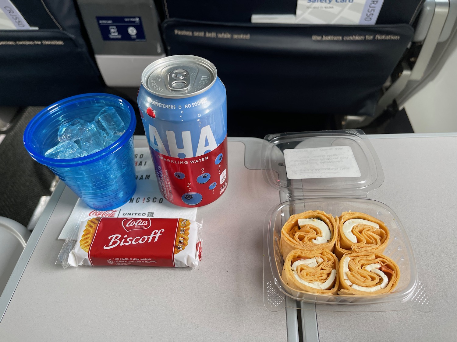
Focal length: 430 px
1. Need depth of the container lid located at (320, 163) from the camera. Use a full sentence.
The camera sees the container lid located at (320, 163) at a depth of 40.0 centimetres.
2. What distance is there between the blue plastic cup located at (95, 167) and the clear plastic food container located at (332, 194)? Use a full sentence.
The distance of the blue plastic cup located at (95, 167) from the clear plastic food container located at (332, 194) is about 20.5 centimetres.
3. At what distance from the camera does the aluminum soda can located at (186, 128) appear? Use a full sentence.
Seen from the camera, the aluminum soda can located at (186, 128) lies at a depth of 30.3 centimetres.
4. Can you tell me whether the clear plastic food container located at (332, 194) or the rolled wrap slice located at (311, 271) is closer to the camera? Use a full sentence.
Between the rolled wrap slice located at (311, 271) and the clear plastic food container located at (332, 194), the nearer to the camera turns out to be the rolled wrap slice.
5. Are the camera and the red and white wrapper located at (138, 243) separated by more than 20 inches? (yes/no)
No
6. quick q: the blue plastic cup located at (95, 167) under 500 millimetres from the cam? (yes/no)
Yes
